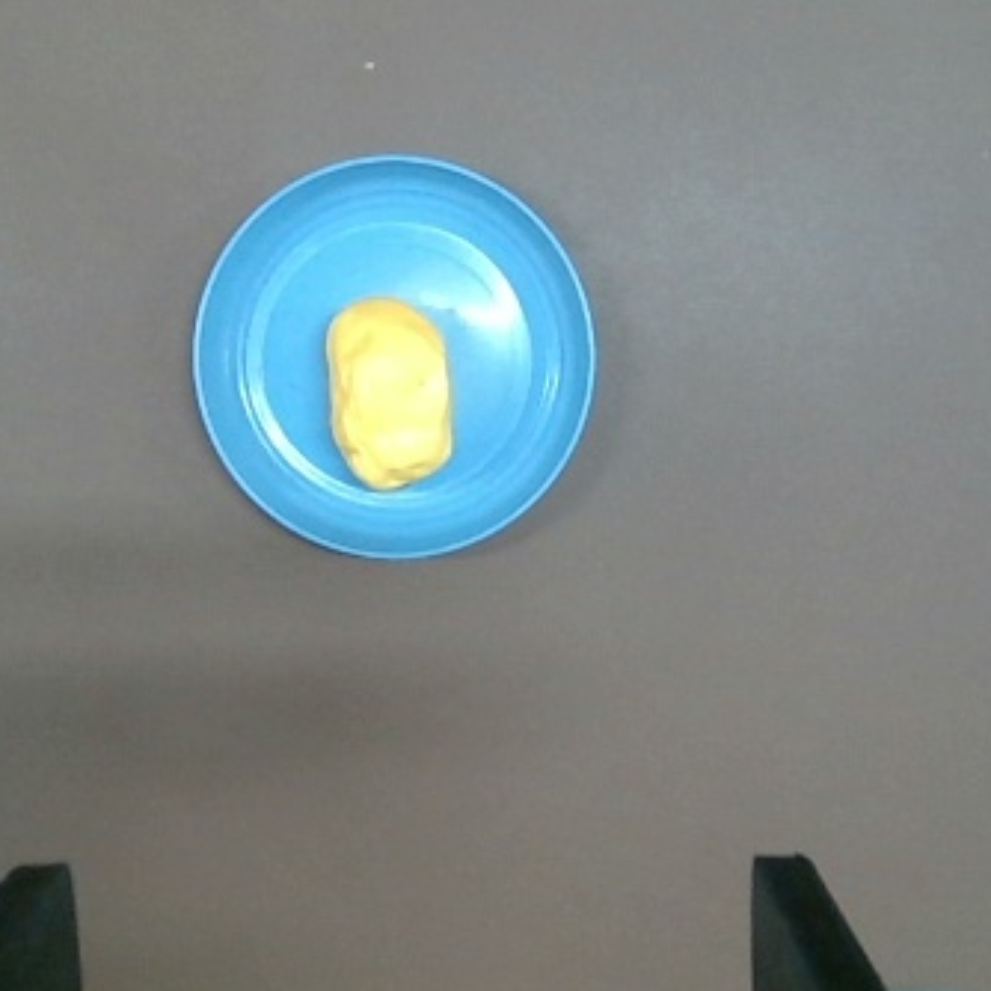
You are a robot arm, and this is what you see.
Input: What are the coordinates, in m, of the yellow potato in a camera-centered frame with axes x right, y down, z forward?
Output: -0.049, -0.047, 0.538
